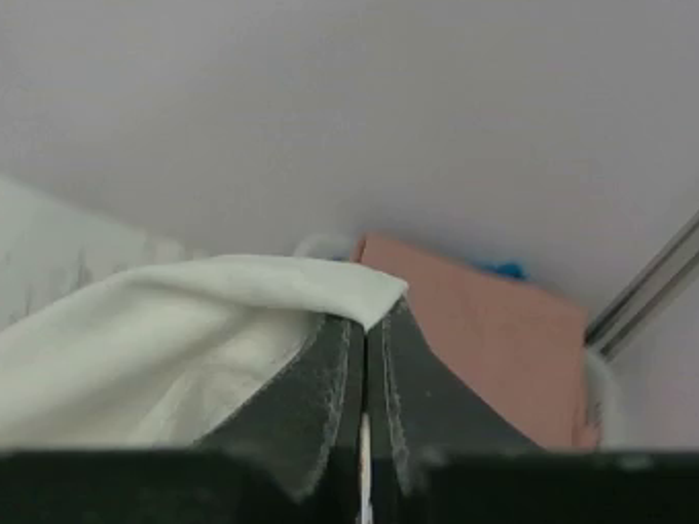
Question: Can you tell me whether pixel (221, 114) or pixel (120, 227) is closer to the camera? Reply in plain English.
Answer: I'd say pixel (221, 114).

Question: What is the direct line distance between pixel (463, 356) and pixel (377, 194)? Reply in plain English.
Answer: Just about 0.17 m.

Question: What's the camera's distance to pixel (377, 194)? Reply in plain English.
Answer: It's about 0.75 m away.

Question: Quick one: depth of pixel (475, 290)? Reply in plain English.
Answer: 0.75 m or so.

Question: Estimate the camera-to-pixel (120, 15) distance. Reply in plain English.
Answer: It's 0.66 m away.

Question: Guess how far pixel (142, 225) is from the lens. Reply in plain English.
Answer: 0.84 m, roughly.

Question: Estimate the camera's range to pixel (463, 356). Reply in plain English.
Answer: Close to 0.73 m.

